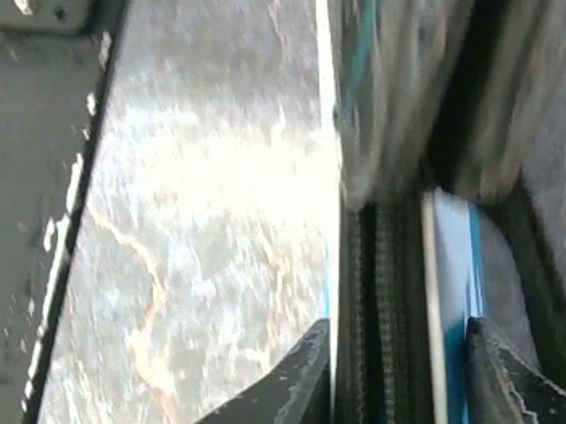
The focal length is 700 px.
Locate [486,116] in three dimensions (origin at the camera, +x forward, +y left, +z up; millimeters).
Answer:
(72, -22, 10)

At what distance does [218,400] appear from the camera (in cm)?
35.1

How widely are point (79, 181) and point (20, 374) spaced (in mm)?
104

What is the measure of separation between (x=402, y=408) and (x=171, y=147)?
0.31 metres

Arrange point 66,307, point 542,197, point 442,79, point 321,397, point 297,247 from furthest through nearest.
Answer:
1. point 66,307
2. point 297,247
3. point 542,197
4. point 321,397
5. point 442,79

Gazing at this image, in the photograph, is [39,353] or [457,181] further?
[39,353]

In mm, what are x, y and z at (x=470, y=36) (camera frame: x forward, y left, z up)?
(70, -19, 18)

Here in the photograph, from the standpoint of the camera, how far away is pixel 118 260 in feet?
1.25

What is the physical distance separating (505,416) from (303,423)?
0.03m

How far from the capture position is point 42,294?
386 millimetres

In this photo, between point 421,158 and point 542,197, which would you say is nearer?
point 421,158

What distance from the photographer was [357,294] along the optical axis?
9.1 cm

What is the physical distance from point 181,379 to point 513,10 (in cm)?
31.8

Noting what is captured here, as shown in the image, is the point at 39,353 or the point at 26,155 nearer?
the point at 39,353

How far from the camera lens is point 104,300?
1.237 ft

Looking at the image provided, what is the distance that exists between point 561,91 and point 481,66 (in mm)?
301

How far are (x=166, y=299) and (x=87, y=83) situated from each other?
12.7 centimetres

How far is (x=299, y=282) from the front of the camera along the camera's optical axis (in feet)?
1.16

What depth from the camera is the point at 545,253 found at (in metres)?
0.33

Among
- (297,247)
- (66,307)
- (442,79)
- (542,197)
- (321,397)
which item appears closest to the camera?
(442,79)

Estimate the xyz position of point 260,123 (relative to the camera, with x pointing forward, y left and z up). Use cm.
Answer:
(37.7, 1.0, 4.6)

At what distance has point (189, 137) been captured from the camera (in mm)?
385

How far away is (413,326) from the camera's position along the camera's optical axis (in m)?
0.09
